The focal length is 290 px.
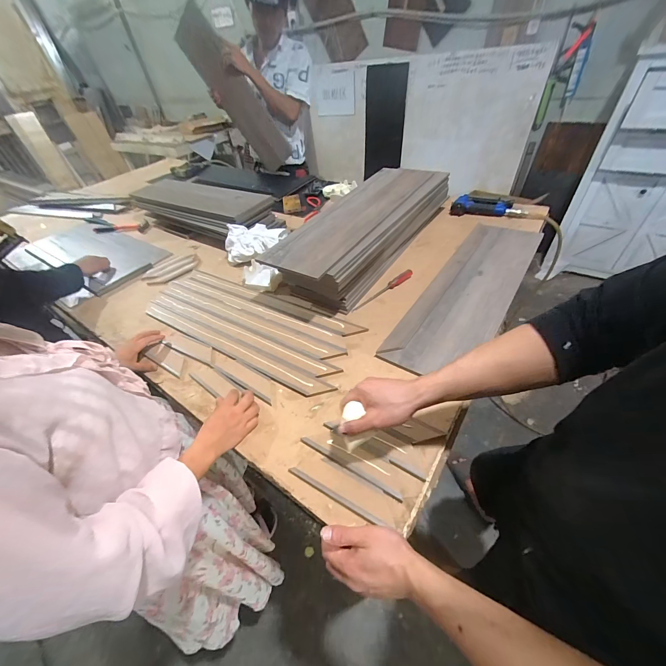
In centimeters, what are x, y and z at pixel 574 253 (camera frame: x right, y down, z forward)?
(142.8, -47.2, 170.8)

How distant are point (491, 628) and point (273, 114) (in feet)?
5.70

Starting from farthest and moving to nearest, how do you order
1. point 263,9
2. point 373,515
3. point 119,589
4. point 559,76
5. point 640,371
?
point 559,76, point 263,9, point 373,515, point 119,589, point 640,371

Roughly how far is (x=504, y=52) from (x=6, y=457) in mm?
2259

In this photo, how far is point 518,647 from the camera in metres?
0.26

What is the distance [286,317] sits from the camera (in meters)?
0.76

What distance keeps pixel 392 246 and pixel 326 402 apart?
0.51 metres

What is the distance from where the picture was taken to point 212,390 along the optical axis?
616mm

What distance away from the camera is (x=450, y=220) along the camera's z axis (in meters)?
1.01

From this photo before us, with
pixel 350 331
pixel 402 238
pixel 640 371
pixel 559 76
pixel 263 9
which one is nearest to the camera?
pixel 640 371

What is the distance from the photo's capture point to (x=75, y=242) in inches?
46.52

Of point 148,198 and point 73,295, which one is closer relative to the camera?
point 73,295

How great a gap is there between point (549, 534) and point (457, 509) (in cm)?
100.1

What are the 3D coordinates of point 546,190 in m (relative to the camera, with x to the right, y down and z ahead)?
(1.365, -0.915, 1.852)

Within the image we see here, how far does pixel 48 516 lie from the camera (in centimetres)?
28.6

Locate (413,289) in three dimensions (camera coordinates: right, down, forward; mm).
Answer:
(224, -123, 806)

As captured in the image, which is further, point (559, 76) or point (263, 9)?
point (559, 76)

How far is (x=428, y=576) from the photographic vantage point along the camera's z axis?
0.33 meters

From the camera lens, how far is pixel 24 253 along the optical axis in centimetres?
112.5

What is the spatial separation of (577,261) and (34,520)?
7.672 ft

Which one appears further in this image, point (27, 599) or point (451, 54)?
point (451, 54)

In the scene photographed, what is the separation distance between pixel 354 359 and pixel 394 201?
0.49 m

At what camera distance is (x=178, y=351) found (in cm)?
70.5
